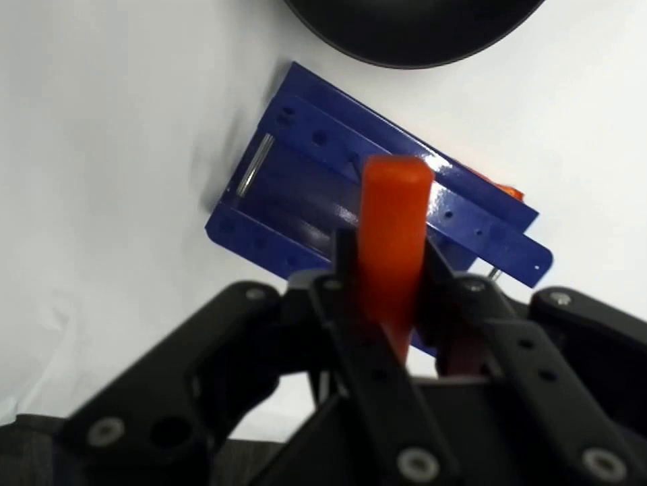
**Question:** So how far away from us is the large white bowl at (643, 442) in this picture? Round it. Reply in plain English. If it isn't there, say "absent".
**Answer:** absent

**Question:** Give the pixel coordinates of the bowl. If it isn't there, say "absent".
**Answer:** (412, 40)

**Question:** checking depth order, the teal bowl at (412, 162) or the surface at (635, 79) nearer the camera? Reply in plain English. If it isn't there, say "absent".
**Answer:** absent

